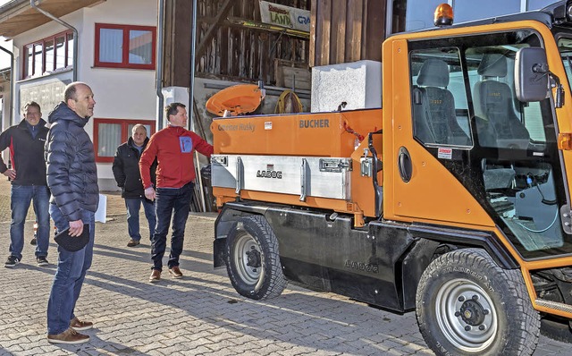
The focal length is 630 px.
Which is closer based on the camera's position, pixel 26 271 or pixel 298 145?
pixel 298 145

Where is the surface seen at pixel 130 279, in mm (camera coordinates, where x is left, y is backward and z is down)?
(1724, -6977, 1128)

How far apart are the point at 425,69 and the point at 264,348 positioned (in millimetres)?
2348

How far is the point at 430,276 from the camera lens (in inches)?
171

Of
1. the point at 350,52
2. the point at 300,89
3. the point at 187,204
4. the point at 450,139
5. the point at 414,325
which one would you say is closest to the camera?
the point at 450,139

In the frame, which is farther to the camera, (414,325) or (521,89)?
(414,325)

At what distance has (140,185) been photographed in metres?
9.41

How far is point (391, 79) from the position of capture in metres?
4.63

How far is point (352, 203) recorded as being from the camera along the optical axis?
502 centimetres

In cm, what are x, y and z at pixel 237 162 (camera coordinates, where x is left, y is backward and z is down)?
(49, -629, -16)

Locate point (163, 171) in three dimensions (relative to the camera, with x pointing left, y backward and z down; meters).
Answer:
(1.34, -6.82, -0.07)

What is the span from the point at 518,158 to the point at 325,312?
2.48 metres

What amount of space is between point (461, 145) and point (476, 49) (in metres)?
0.63

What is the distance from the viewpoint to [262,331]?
5.11 metres

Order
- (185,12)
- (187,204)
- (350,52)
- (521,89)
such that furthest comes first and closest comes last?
(185,12) → (350,52) → (187,204) → (521,89)

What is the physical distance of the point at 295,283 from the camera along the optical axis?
5895mm

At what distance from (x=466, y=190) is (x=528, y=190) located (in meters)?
0.39

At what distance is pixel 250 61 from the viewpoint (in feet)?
56.1

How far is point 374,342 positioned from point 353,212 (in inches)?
40.1

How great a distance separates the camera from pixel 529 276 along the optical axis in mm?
3916

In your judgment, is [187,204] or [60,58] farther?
[60,58]

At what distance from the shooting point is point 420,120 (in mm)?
4438

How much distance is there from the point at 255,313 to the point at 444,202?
220 centimetres
